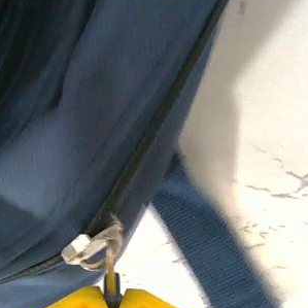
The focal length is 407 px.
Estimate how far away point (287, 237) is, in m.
0.149
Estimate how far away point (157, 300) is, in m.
0.085
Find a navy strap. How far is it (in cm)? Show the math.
Location: (215, 258)
Edge pixels: (185, 261), (233, 231)
Size in pixels = √((233 - 185)² + (261 - 231)²) = 57 px
True size ≈ 2.2 cm
Distance from the camera = focal length × true size / size in pixels = 407 × 2.2 / 57 = 15.7 cm
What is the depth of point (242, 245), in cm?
15.5
